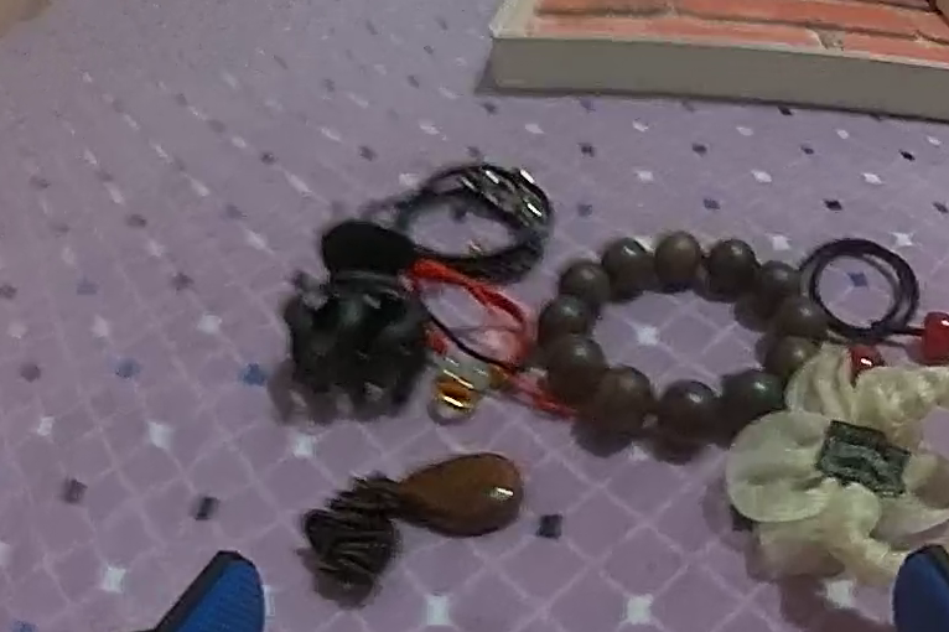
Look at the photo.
Q: The brown pendant at (465, 496): how wide in centimetres? Number only.
A: 2.3
Q: What's the range from the camera to the brown pendant at (465, 496) in centimetres? Number only.
A: 20.6
